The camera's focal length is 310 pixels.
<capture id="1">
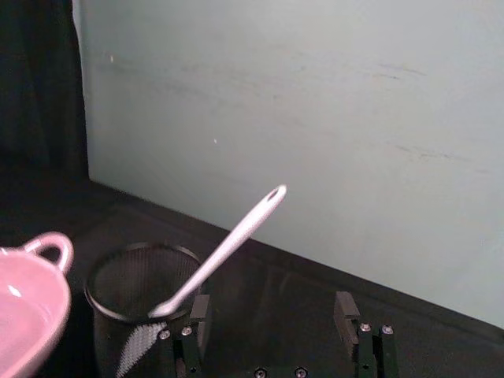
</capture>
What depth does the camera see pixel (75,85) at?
81.6 cm
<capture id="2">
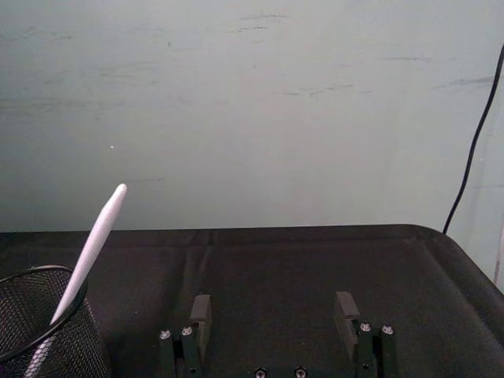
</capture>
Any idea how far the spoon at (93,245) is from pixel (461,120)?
74.4 cm
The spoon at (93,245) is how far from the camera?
19.4 cm
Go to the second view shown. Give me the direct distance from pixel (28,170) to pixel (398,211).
92.9 cm
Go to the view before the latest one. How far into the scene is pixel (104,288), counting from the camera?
24.4 cm
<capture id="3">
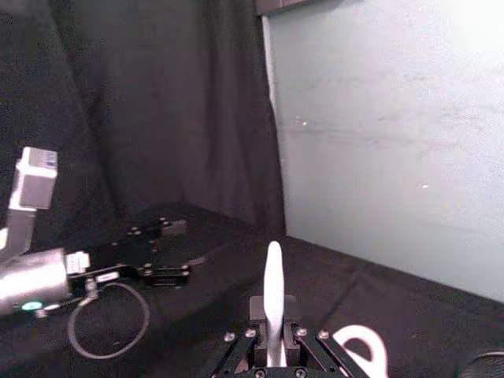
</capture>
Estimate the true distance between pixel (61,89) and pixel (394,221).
83.2 cm
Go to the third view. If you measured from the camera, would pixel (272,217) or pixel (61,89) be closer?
Pixel (61,89)
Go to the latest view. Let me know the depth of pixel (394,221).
77.6 cm
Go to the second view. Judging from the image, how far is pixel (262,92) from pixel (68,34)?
41.3 cm
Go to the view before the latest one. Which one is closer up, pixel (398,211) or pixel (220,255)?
Pixel (220,255)
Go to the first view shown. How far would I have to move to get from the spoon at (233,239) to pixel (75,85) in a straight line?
80.1 cm
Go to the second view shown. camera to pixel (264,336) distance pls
29.6 cm
